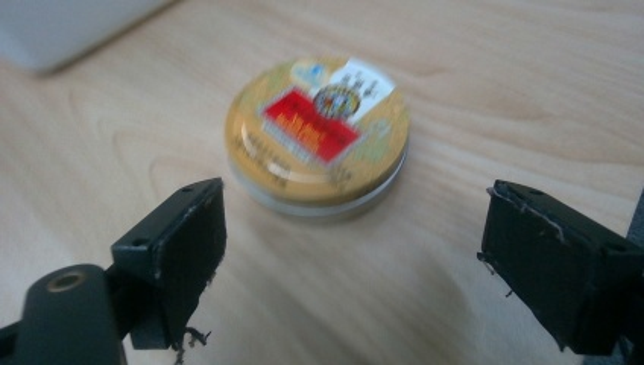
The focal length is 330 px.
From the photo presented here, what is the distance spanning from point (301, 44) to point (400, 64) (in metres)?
0.056

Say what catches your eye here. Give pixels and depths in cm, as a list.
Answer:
- round tin (319,137): 11.9 cm

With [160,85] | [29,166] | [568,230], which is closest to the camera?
[568,230]

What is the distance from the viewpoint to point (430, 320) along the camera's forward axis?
106mm

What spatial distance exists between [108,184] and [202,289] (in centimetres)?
8.9

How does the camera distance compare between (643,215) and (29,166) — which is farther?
(29,166)

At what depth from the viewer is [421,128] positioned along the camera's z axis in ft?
0.487

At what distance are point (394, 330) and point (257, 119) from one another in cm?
8.8

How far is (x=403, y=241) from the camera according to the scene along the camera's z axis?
0.121 meters

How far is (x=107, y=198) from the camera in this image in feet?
0.450

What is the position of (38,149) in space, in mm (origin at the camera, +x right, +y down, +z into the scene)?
(-133, -15, 154)

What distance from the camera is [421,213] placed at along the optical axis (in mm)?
126

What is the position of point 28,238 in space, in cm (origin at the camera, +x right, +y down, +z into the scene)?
(-11.6, 2.2, 12.9)

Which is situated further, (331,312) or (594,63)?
(594,63)

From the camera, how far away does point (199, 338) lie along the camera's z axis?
0.350 ft

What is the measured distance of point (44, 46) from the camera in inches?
6.80

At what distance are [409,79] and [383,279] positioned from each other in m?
0.102

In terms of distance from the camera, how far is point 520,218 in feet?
0.257
